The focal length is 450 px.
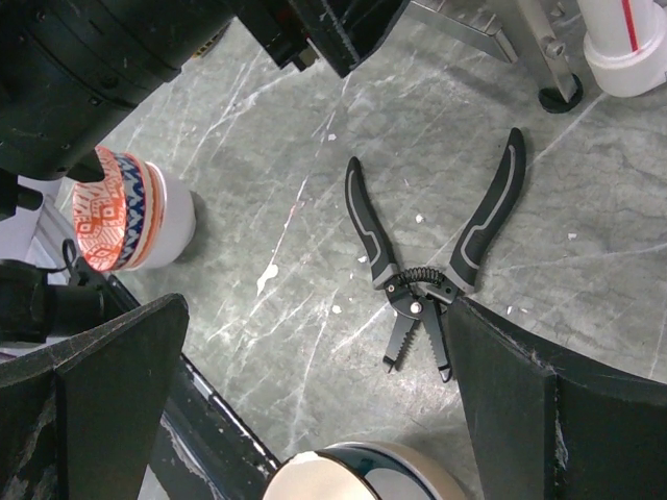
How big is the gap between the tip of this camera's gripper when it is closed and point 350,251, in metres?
0.201

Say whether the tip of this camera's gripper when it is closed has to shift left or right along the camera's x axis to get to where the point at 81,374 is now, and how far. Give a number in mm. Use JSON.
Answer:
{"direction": "left", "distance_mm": 44}

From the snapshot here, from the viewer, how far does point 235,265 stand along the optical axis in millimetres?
432

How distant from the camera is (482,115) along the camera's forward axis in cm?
29.8

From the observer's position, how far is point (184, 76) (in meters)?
0.534

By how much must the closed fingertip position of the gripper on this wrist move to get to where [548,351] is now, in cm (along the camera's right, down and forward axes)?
(5.0, 0.3, -5.6)

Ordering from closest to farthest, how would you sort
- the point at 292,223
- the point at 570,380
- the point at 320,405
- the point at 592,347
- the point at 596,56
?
1. the point at 570,380
2. the point at 596,56
3. the point at 592,347
4. the point at 320,405
5. the point at 292,223

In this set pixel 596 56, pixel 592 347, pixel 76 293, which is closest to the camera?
pixel 596 56

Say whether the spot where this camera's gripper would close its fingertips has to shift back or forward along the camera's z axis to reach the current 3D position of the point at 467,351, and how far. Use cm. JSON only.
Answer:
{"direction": "back", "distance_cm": 2.3}

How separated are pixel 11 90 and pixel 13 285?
390mm

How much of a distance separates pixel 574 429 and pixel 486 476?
0.163 ft

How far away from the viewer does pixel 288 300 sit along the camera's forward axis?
38.3 centimetres

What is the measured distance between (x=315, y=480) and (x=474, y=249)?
6.28 inches

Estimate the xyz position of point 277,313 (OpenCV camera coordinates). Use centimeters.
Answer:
(-4.8, 5.4, 38.8)

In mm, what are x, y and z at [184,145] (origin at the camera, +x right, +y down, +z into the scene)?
(-169, -119, 514)

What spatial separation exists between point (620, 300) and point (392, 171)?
0.557 ft

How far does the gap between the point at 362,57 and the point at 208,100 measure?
0.362m

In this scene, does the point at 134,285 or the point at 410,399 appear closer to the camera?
the point at 410,399

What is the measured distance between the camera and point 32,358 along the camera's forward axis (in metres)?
0.090

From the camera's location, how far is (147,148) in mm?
565

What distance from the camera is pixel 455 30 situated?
0.243 meters

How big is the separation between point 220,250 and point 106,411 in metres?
0.358

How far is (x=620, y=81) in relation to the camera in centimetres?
21.9

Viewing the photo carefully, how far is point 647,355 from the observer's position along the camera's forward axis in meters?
0.226

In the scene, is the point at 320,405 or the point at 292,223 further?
the point at 292,223

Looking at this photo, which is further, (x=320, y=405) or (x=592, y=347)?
(x=320, y=405)

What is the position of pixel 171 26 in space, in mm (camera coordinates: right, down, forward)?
(-57, -78, 157)
